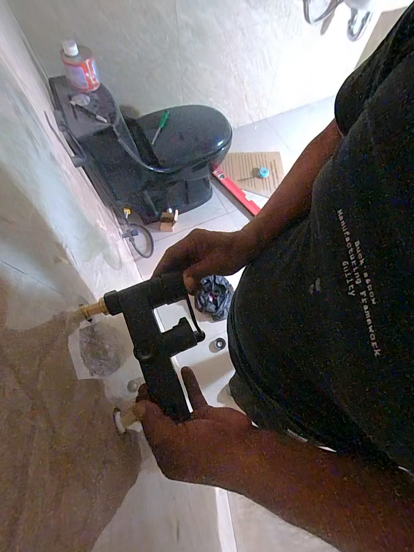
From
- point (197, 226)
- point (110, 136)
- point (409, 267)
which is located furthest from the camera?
point (197, 226)

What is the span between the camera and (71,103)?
84.3 centimetres

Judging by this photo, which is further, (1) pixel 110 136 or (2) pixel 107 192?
(2) pixel 107 192

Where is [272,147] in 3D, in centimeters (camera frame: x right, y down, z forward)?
(51.0, -99.2, 196.7)

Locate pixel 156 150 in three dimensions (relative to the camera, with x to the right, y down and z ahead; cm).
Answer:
(-21.6, -53.2, 107.7)

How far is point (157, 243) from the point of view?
140.9cm

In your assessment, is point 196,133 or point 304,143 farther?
point 304,143

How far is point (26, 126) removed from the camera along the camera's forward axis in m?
0.438

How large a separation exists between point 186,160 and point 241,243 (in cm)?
89.6

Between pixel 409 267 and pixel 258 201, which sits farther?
pixel 258 201

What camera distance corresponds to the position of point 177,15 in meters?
1.127

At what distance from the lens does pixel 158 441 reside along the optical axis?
0.275 m

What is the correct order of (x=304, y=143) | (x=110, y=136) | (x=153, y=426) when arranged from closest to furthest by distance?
(x=153, y=426) → (x=110, y=136) → (x=304, y=143)

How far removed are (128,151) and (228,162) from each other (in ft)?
2.374

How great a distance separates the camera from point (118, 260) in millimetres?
1236

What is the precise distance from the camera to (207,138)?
1173mm

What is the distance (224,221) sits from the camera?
145.9 cm

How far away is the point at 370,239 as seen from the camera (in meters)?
0.344

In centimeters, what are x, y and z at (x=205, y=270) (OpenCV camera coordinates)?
(-0.2, -0.7, 36.7)

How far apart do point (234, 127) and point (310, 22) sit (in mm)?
620

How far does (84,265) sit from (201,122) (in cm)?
102.2

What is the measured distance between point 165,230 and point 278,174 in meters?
0.798

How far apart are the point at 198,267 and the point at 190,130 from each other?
1002 millimetres
